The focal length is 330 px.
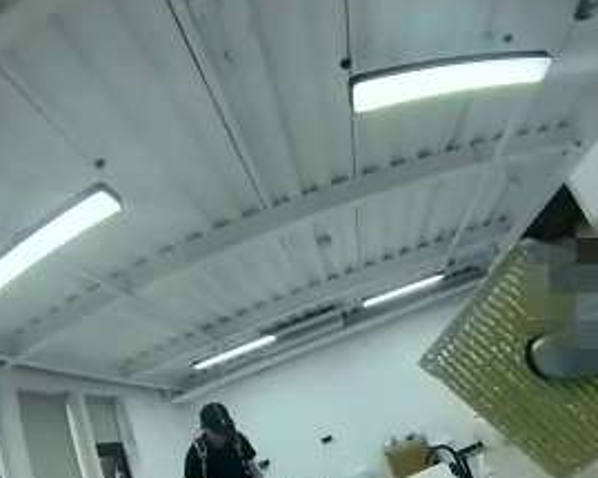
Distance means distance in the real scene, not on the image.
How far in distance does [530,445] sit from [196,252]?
2692 mm

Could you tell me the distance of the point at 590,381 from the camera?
11.6 cm

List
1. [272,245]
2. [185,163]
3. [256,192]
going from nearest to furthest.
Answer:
1. [185,163]
2. [256,192]
3. [272,245]

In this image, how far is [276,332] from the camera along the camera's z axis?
4.447m

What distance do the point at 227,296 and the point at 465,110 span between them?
2817mm

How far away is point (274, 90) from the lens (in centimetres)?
191.6

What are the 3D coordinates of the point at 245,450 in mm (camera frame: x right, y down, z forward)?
(-416, 1383, 1974)

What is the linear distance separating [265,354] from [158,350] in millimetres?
1438

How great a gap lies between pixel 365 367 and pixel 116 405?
3.547 m

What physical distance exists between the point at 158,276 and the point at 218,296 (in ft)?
3.372

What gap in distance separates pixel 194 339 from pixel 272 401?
1.455 metres

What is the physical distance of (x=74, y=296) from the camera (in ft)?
8.863

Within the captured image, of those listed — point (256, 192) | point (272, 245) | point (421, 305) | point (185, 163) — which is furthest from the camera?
point (421, 305)

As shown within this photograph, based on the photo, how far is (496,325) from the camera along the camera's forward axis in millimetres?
155

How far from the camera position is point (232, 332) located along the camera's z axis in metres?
4.027

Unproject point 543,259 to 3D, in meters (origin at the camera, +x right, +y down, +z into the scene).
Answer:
(0.122, 0.002, 0.147)

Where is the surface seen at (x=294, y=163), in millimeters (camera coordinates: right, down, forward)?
(-34, -517, 2429)

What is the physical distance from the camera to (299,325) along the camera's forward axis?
175.52 inches

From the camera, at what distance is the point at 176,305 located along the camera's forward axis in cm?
340.9

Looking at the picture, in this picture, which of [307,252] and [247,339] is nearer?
[307,252]

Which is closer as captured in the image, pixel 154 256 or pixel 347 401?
pixel 154 256

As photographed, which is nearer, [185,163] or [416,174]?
[185,163]

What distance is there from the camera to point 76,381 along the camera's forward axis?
3.445 m
